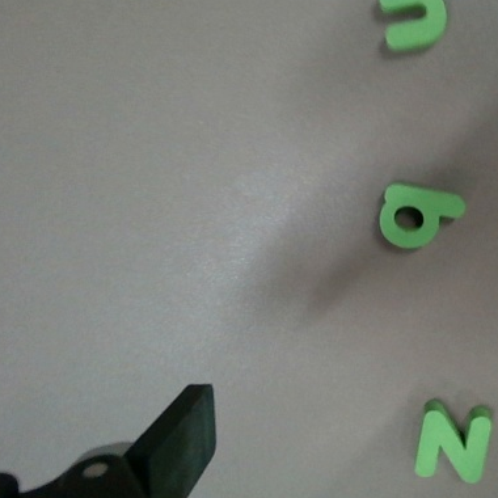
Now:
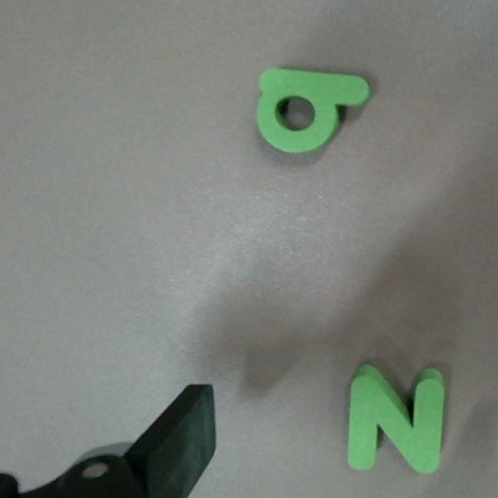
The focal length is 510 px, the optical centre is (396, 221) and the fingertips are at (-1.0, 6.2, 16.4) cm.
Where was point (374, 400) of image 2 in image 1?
[438, 427]
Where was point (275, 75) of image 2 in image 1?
[398, 189]
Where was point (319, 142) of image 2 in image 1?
[423, 242]
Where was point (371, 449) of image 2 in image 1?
[433, 462]
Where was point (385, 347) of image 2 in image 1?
[450, 390]
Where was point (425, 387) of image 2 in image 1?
[477, 422]
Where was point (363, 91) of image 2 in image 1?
[461, 208]
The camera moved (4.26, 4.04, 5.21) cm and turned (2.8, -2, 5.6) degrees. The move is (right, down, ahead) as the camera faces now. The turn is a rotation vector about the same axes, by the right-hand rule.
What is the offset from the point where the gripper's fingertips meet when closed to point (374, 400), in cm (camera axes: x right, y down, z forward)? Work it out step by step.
Match in image 1: (438, 427)
Lens distortion: small
With the camera's turn undone = (438, 427) rotated by (-2.8, 2, -5.6) degrees = (479, 451)
Shift in x = 479 − 374 = 105 px
Pixels from centre = 479 − 396 = 83 px
Depth = (focal length × move right − pixels from centre × move ahead) / shift = (510 × 4.26 − 83 × 5.21) / 105 = (2172.6 − 432.43) / 105 = 1740.17 / 105 = 16.6 cm
Right of the camera = (x − centre x) × depth / focal length = (374 − 396) × 16.6 / 510 = -0.7 cm
Down from the camera = (y − centre y) × depth / focal length = (400 − 221) × 16.6 / 510 = 5.8 cm
Offset = (right, down, depth) − fingertips = (-0.7, 5.8, 16.6) − (-1.0, 6.2, 16.4) = (0.3, -0.4, 0.2) cm
Would closing now pinch that exact spot? yes
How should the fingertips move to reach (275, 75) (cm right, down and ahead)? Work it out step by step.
Match in image 1: (398, 189)
Lens distortion: small
With the camera's turn undone = (398, 189) rotated by (-2.8, 2, -5.6) degrees = (414, 213)
Shift in x = 414 − 275 = 139 px
Pixels from centre = 414 − 396 = 18 px
Depth = (focal length × move right − pixels from centre × move ahead) / shift = (510 × 4.26 − 18 × 5.21) / 139 = (2172.6 − 93.78) / 139 = 2078.82 / 139 = 15.0 cm
Right of the camera = (x − centre x) × depth / focal length = (275 − 396) × 15.0 / 510 = -3.6 cm
Down from the camera = (y − centre y) × depth / focal length = (75 − 221) × 15.0 / 510 = -4.3 cm
Offset = (right, down, depth) − fingertips = (-3.6, -4.3, 15.0) − (-1.0, 6.2, 16.4) = (-2.6, -10.5, -1.4) cm
Would closing now pinch that exact spot? no
